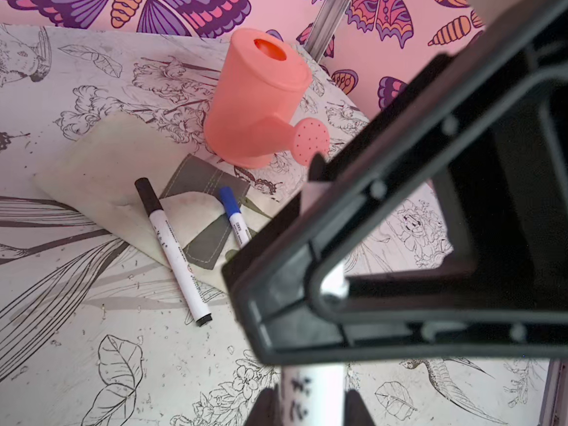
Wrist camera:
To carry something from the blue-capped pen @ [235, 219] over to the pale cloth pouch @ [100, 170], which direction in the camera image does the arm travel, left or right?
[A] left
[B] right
A
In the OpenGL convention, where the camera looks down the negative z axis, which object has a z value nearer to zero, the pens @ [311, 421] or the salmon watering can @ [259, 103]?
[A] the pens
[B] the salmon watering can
A
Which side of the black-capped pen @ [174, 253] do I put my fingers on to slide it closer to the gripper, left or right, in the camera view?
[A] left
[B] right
A
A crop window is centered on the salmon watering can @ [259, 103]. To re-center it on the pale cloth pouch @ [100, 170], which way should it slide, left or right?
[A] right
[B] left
B
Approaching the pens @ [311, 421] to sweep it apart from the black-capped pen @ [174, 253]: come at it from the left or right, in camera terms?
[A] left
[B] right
A
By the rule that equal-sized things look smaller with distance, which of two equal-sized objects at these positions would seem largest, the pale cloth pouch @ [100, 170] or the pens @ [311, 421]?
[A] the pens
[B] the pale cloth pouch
A
